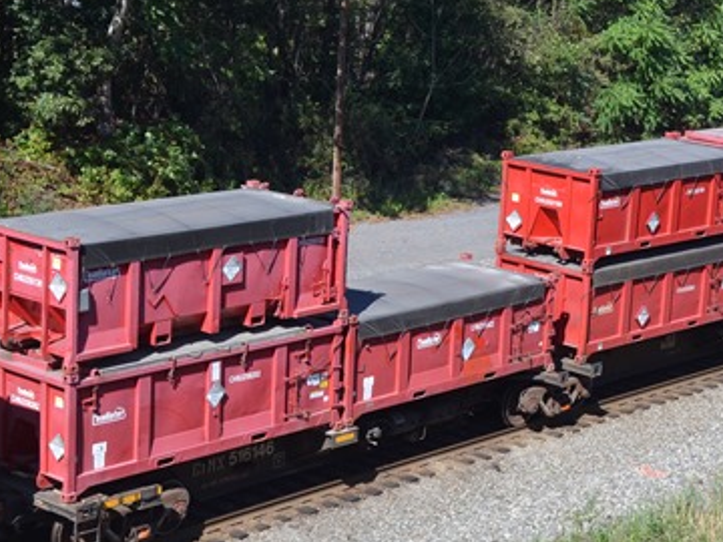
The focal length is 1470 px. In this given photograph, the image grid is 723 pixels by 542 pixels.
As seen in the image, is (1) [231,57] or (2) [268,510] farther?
(1) [231,57]

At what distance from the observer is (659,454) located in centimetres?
1815

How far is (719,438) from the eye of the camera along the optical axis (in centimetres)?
1878

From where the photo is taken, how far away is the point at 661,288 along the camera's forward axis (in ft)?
65.9

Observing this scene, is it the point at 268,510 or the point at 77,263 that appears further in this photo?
the point at 268,510

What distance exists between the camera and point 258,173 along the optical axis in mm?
32316

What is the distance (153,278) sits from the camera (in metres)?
14.1

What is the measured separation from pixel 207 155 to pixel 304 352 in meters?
15.8

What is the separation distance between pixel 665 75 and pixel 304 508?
2542cm

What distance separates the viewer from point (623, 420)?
64.0ft

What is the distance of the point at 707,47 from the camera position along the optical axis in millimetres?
40544

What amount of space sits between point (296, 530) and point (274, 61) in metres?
19.6

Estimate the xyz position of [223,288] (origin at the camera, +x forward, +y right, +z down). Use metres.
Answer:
(14.76, -1.37, 0.17)

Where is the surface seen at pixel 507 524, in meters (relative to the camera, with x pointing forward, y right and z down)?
(15.78, 1.56, 2.72)

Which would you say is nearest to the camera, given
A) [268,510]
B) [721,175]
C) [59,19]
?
[268,510]

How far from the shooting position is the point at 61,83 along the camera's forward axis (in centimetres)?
2773

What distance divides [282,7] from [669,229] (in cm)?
1538

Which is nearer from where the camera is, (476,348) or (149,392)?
(149,392)

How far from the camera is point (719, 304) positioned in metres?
21.0

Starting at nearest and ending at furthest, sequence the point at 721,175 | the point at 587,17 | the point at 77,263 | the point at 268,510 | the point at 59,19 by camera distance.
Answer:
1. the point at 77,263
2. the point at 268,510
3. the point at 721,175
4. the point at 59,19
5. the point at 587,17

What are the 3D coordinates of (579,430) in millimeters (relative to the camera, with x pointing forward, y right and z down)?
(19090, 2834, 2077)

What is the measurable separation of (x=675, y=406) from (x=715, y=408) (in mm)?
557

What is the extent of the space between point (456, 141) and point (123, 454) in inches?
955
